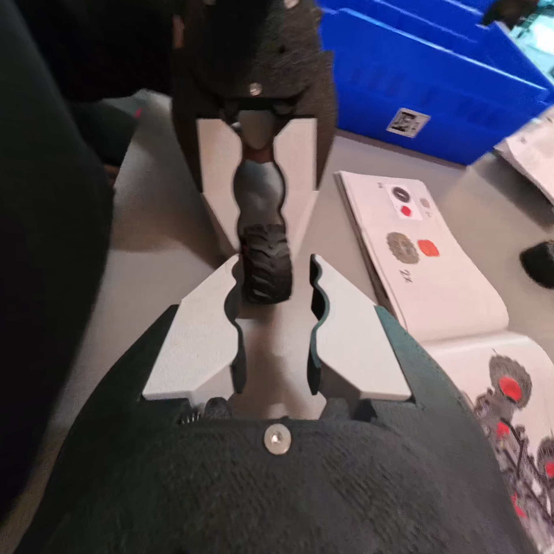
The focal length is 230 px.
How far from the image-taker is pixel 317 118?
0.454 feet

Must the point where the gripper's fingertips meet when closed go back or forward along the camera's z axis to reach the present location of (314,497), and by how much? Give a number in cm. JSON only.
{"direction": "back", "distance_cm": 11.1}

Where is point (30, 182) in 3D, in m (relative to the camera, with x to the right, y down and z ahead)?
(-0.115, -0.044, 0.108)

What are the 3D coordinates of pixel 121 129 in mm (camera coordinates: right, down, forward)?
(-176, -166, 262)

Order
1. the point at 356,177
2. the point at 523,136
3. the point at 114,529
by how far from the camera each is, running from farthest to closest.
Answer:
1. the point at 523,136
2. the point at 356,177
3. the point at 114,529

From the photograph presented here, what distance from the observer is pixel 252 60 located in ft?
0.41

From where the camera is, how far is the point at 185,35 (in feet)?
0.39

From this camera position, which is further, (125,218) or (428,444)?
(125,218)

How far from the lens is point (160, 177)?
0.21 m

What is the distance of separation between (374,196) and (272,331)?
19.7cm

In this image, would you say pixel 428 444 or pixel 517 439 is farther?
pixel 517 439

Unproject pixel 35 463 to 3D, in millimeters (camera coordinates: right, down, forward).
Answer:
(-121, 93, 116)

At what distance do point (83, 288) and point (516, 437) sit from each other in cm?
32.0

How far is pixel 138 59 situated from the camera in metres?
0.18

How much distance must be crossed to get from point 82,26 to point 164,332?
235 millimetres

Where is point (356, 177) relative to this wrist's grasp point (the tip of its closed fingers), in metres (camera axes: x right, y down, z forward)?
(0.093, -0.102, 0.119)

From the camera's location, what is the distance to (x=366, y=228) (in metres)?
0.24

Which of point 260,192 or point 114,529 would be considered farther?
point 260,192

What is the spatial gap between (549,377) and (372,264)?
0.17m

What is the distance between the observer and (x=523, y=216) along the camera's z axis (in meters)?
0.33

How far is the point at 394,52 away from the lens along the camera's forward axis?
9.23 inches

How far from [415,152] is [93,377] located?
17.15 inches

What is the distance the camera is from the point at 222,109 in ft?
0.47

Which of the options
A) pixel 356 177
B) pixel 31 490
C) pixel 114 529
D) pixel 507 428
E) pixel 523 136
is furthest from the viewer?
pixel 523 136

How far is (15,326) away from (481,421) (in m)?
0.29

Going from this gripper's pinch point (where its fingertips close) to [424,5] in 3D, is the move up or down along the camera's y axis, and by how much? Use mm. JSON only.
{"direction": "up", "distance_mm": 386}

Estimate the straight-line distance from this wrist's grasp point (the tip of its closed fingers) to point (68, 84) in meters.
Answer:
0.24
